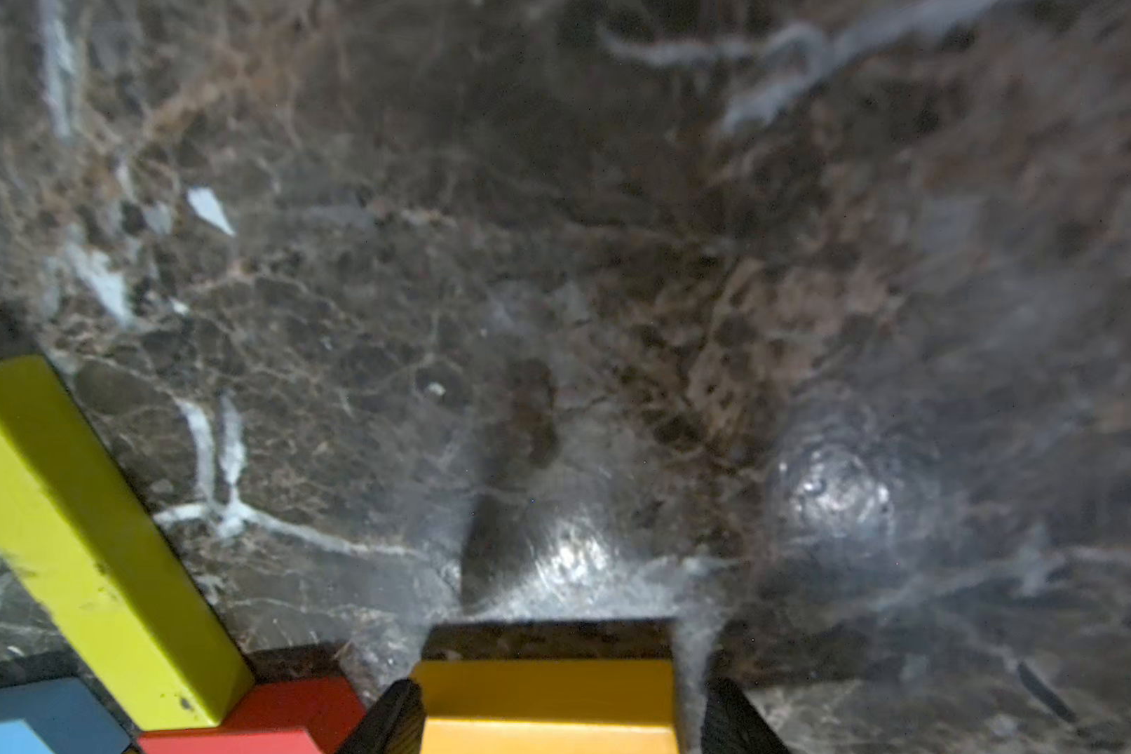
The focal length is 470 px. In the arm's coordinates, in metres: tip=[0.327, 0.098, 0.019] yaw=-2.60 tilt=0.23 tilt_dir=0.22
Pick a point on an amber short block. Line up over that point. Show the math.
Amber short block: at (547, 738)
Spot straight below the gripper: (560, 697)
Gap right in the picture ≈ -0.001 m
Gap up in the picture ≈ -0.004 m
Picture right, in the arm's axes = (cos(yaw), sin(yaw)) = (cos(-2.60), sin(-2.60)) = (-0.857, -0.516)
Picture up, in the arm's axes = (-sin(yaw), cos(yaw)) = (0.516, -0.857)
Move = gap right × picture right + gap up × picture up = -0.001 × (-0.857, -0.516) + (-0.004) × (0.516, -0.857) = (-0.001, 0.004) m
Goal = tip + move = (0.327, 0.098) + (-0.001, 0.004) = (0.326, 0.102) m
Length of the move = √((-0.001)² + 0.004²) = 0.004 m
Lined up already (within 0.02 m)? 0.004 < 0.02, so yes
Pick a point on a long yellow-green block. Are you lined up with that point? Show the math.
Long yellow-green block: at (159, 671)
Spot straight below the gripper: (560, 697)
Gap right in the picture ≈ -0.095 m
Gap up in the picture ≈ -0.011 m (as if seen from straight overhead; perspective puts the point's pixel above the landing spot)
Picture right, in the arm's axes = (cos(yaw), sin(yaw)) = (cos(-2.60), sin(-2.60)) = (-0.857, -0.516)
Picture up, in the arm's axes = (-sin(yaw), cos(yaw)) = (0.516, -0.857)
Move = gap right × picture right + gap up × picture up = -0.095 × (-0.857, -0.516) + (-0.011) × (0.516, -0.857) = (0.076, 0.058) m
Goal = tip + move = (0.327, 0.098) + (0.076, 0.058) = (0.403, 0.156) m
Length of the move = √(0.076² + 0.058²) = 0.096 m
Lined up (within 0.02 m)? 0.096 ≥ 0.02, so no
